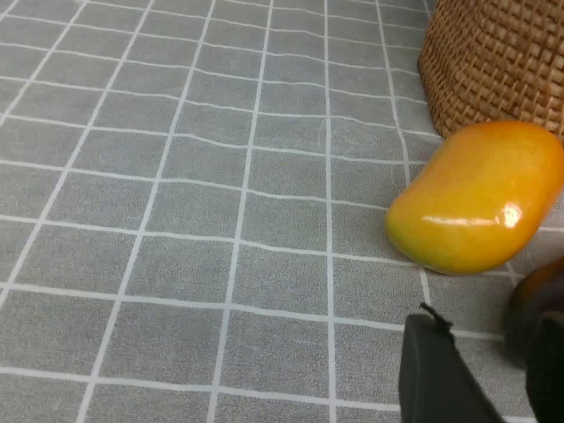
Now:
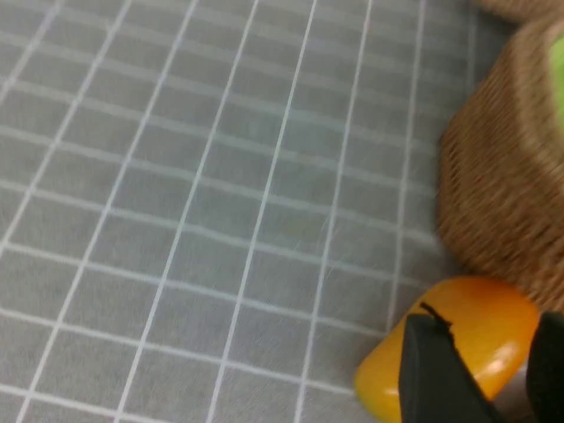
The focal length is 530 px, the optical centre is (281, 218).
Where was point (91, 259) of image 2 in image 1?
[75, 165]
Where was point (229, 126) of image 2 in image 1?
[208, 64]
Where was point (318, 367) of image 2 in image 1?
[343, 241]
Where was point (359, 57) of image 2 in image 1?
[325, 16]
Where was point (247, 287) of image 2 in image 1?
[251, 181]
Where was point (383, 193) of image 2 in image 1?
[374, 103]
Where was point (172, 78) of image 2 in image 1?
[145, 33]
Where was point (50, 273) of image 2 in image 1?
[29, 179]
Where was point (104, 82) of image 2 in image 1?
[77, 38]
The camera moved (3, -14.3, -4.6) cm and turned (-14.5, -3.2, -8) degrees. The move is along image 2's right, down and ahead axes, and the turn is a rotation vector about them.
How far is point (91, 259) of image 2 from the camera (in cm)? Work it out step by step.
Match in image 1: (75, 165)
Lens distortion: small
Without the rotation = (75, 165) rotated by (14.5, 3.2, 8) degrees = (115, -2)
Shift in y = -2 - 259 = -261 px
Pixels from centre = -2 - 218 = -220 px
Depth = (focal length · move down - pixels from centre · move ahead) / shift = (530 · (-14.3) - (-220) · (-4.6)) / (-261) = (-7579 - 1012) / (-261) = -8591 / (-261) = 32.9 cm
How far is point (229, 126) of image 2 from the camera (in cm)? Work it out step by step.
Match in image 1: (208, 64)
Lens distortion: small
Without the rotation = (208, 64) rotated by (14.5, 3.2, 8) degrees = (266, -103)
Shift in y = -103 - 126 = -229 px
Pixels from centre = -103 - 218 = -321 px
Depth = (focal length · move down - pixels from centre · move ahead) / shift = (530 · (-14.3) - (-321) · (-4.6)) / (-229) = (-7579 - 1476.6) / (-229) = -9055.6 / (-229) = 39.5 cm
